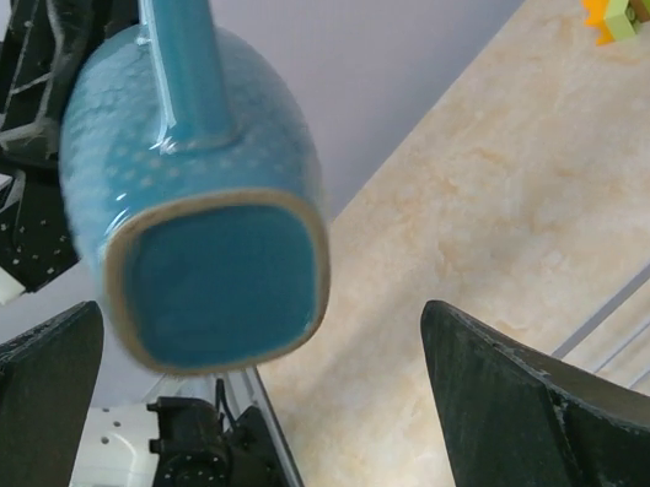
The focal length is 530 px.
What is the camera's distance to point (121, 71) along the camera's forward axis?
0.419 ft

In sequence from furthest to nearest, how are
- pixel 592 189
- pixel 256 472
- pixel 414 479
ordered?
pixel 256 472
pixel 592 189
pixel 414 479

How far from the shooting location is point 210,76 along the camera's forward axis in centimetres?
10.7

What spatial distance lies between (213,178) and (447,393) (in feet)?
0.25

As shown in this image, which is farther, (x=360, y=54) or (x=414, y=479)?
(x=360, y=54)

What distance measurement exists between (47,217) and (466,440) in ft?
0.93

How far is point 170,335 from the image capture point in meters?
0.11

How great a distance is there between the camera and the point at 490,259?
0.52m

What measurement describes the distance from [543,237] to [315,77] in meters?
0.37

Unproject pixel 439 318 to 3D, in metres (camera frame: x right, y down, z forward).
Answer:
(0.029, 0.019, 0.139)

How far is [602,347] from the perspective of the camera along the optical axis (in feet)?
1.34

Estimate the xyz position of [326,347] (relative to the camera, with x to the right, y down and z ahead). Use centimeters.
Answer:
(0.0, 12.0, 61.4)

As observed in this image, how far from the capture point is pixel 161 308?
0.362 ft

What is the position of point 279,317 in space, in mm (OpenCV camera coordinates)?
(-11, 17, 121)

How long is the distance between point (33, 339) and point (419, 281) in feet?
1.61

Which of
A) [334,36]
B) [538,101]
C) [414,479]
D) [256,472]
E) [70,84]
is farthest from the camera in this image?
[334,36]

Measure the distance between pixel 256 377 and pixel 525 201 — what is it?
37.9 cm

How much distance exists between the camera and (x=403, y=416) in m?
0.49

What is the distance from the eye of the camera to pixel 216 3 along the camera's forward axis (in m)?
0.62

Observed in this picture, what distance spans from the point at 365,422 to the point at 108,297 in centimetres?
45.2

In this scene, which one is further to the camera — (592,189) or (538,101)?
(538,101)

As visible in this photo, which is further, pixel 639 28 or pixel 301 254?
pixel 639 28

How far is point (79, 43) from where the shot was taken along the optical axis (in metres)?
0.18
